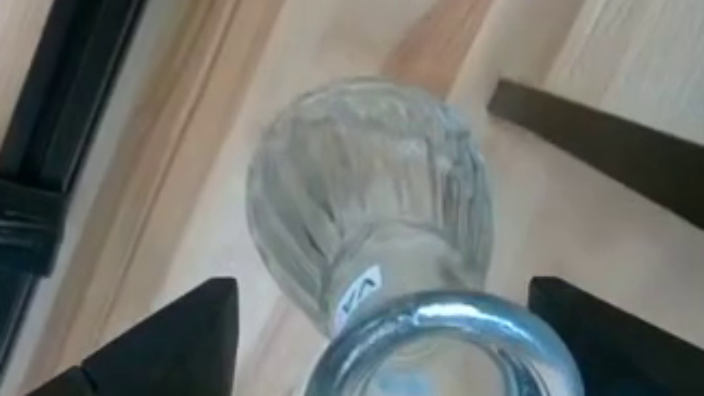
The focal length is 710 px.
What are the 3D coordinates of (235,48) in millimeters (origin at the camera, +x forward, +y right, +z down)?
(213, -36, -45)

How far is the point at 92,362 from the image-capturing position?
0.07 metres

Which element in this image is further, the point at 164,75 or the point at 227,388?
the point at 164,75

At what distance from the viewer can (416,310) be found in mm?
83

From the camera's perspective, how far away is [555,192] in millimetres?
228

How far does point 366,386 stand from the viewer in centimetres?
8.5

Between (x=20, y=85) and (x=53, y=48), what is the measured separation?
0.02 meters

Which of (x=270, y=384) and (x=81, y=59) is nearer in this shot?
(x=81, y=59)

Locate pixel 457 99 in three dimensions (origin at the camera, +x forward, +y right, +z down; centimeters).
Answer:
(21.9, 3.2, -3.1)

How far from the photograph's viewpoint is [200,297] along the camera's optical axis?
0.10 m

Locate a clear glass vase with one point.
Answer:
[390,260]

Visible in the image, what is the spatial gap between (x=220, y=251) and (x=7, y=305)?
0.07 m

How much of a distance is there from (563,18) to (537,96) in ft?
0.17

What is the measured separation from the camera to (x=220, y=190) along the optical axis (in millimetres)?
222

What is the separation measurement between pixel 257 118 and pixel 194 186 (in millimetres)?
29

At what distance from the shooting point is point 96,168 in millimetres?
219

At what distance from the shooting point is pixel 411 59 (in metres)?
0.22

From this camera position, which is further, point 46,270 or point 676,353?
point 46,270
